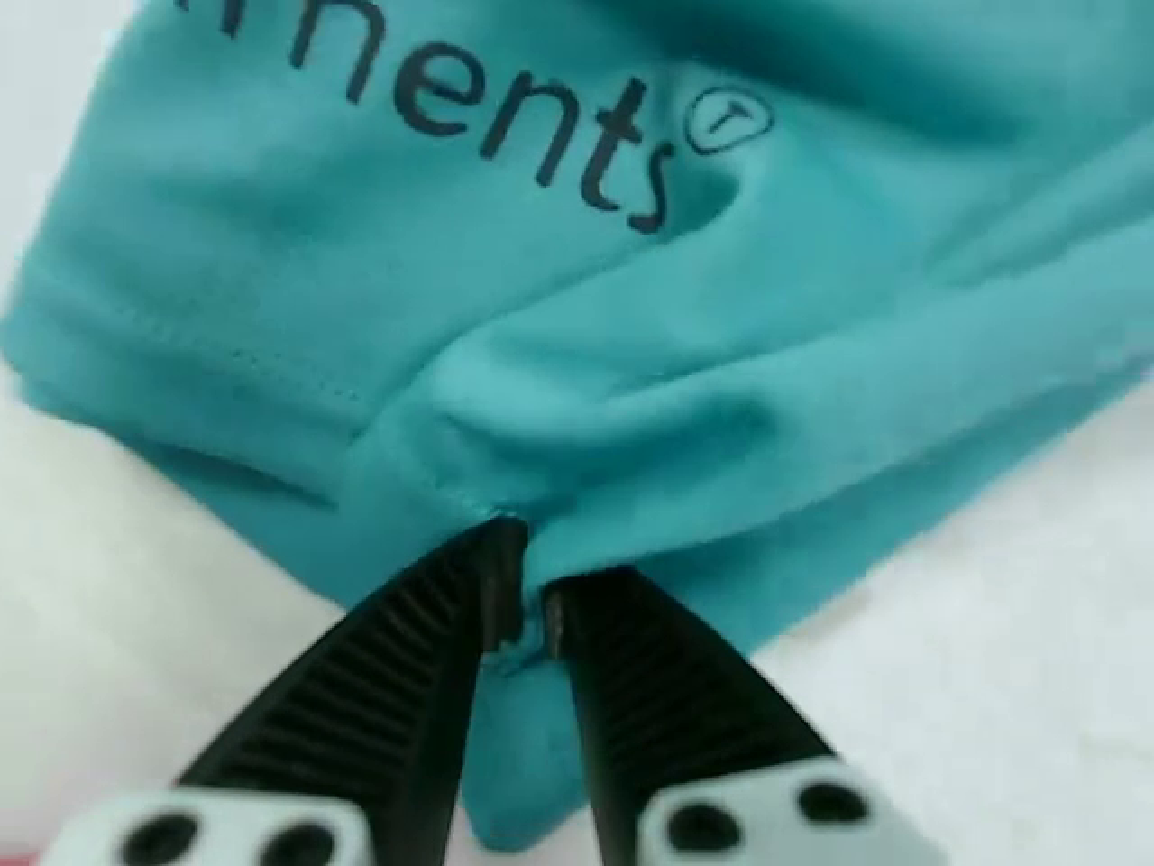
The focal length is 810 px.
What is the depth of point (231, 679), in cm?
16.0
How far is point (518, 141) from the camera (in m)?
0.117
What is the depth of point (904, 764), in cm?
12.6
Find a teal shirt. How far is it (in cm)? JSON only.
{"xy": [707, 289], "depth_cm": 11.3}
